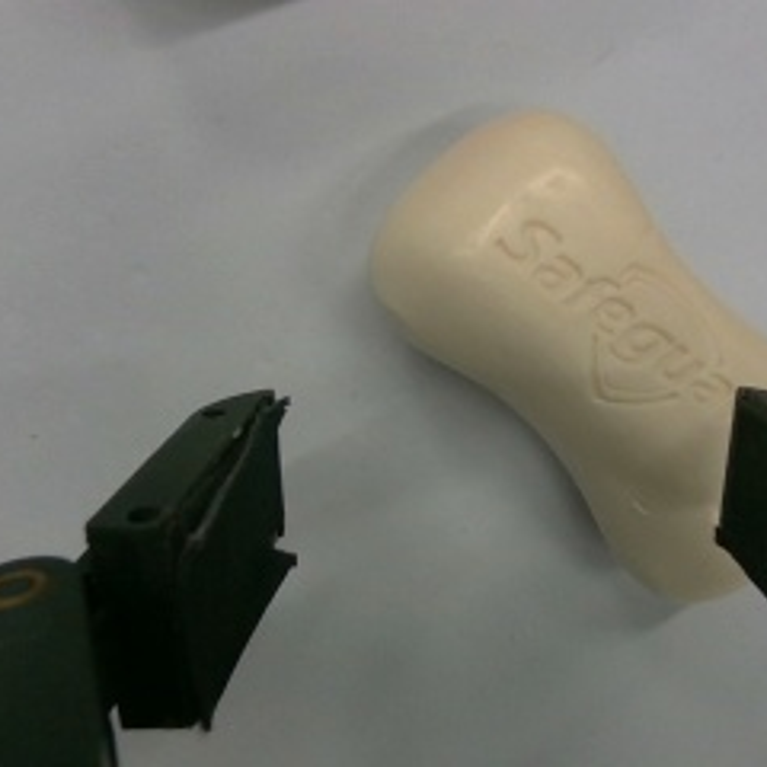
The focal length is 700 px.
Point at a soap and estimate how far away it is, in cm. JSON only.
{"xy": [532, 279], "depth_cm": 11.7}
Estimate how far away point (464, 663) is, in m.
0.135
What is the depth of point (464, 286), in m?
0.118
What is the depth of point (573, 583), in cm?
14.1
